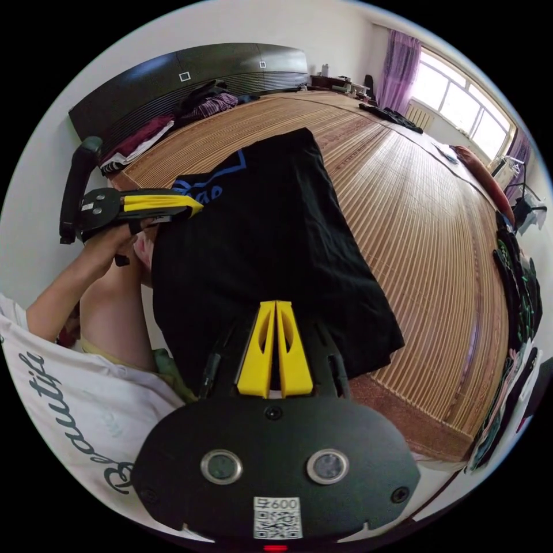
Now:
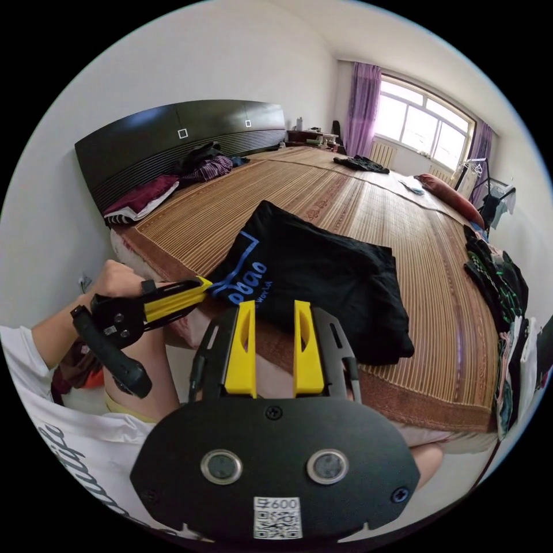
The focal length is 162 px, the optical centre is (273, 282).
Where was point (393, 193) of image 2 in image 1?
[424, 150]
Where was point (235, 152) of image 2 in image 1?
[245, 92]
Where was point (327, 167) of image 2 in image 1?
[349, 109]
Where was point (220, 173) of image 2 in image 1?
[222, 108]
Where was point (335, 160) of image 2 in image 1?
[361, 106]
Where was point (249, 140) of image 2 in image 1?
[263, 81]
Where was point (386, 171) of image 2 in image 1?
[419, 130]
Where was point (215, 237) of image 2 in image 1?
[194, 169]
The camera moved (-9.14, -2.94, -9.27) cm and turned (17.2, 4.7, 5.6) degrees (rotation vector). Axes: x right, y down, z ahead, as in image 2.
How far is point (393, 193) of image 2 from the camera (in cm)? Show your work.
Same point in image 1: (424, 150)
Lens distortion: too large to triangulate
Depth ≈ 83.9 cm
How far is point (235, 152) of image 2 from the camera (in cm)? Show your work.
Same point in image 1: (245, 92)
Lens distortion: too large to triangulate
Depth ≈ 141.7 cm
